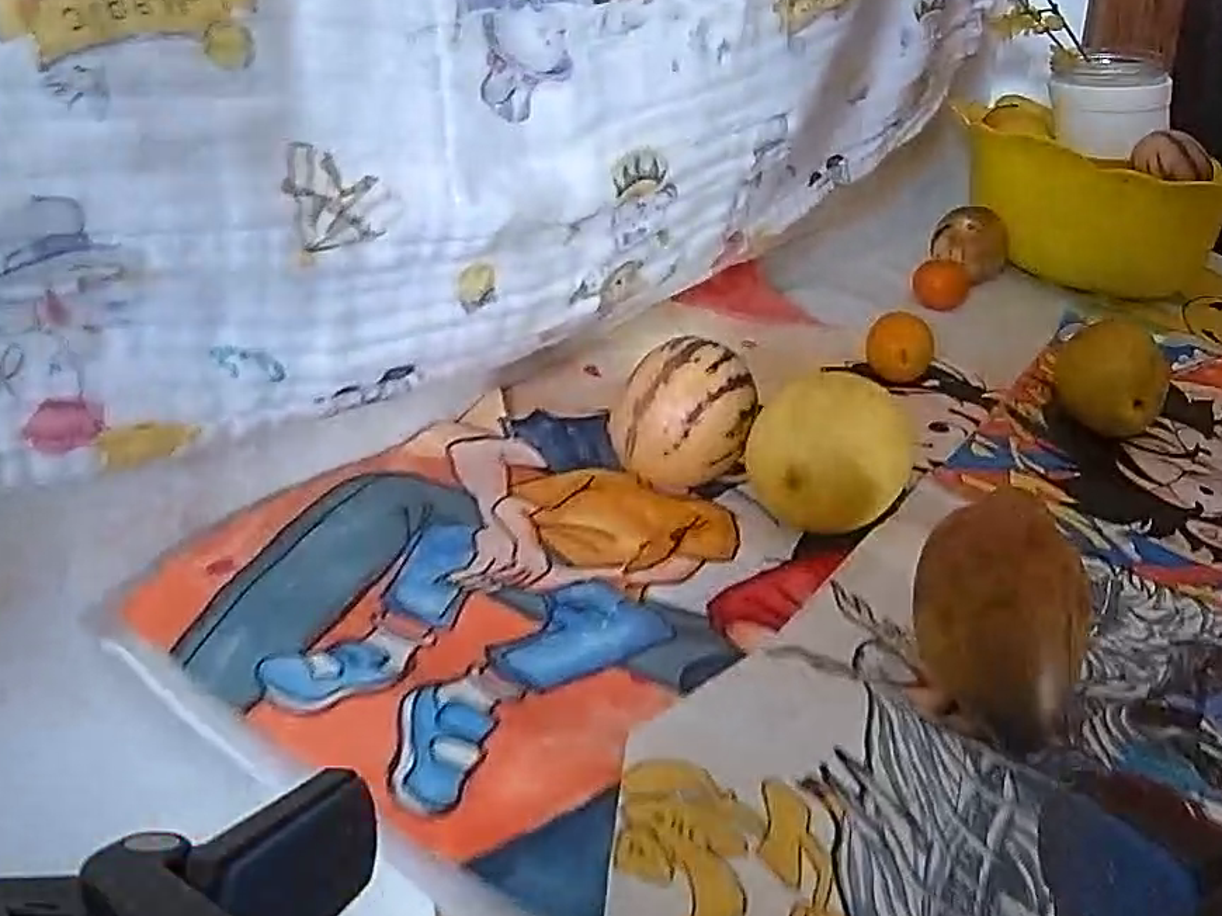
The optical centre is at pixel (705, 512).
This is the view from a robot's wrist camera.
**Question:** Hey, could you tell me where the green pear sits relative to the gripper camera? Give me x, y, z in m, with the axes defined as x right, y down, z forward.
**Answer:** (0.178, -0.066, 0.435)

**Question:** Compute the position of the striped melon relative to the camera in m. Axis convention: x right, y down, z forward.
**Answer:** (-0.006, -0.039, 0.351)

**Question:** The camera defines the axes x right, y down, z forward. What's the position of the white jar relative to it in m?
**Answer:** (0.249, -0.264, 0.574)

